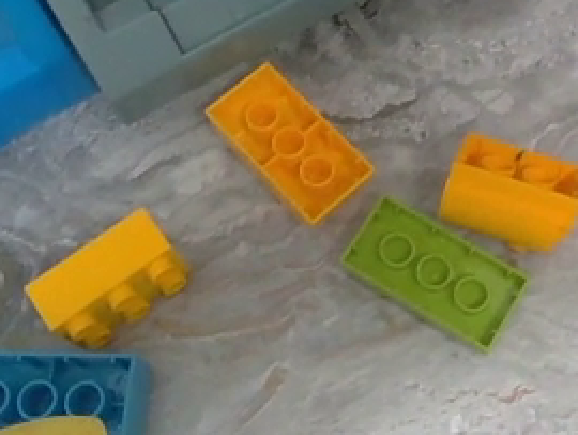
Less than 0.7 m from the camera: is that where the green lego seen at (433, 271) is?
yes
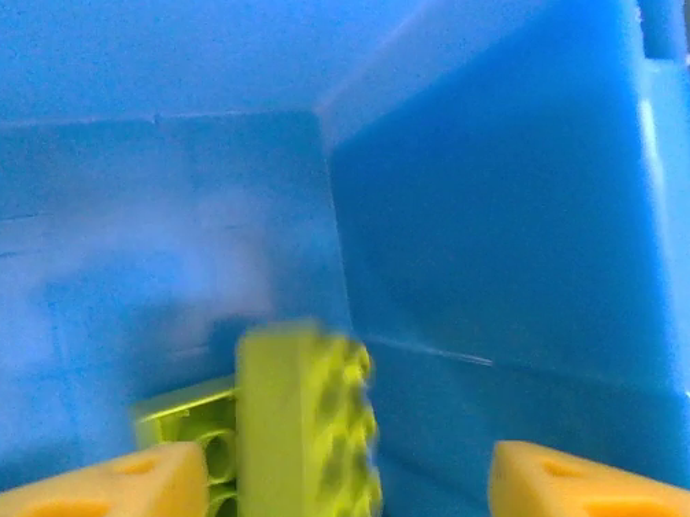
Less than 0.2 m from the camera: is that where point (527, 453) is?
yes
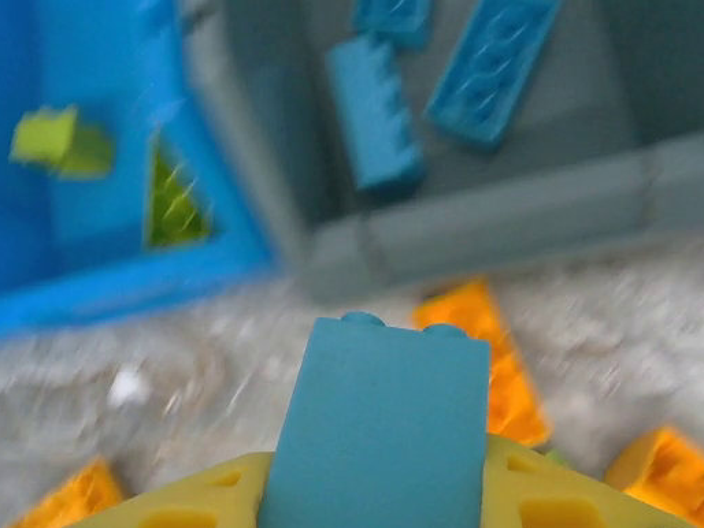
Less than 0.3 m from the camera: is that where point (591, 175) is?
yes
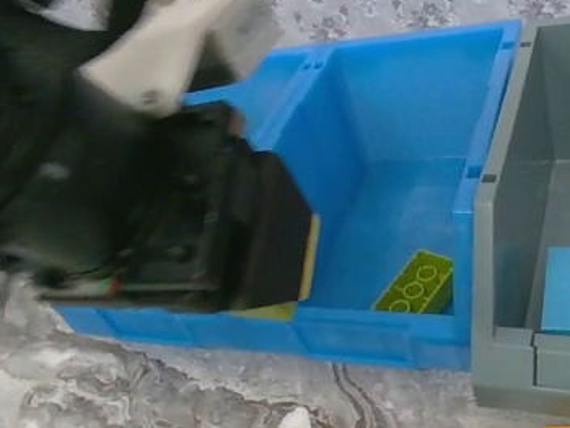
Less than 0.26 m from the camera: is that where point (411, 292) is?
no
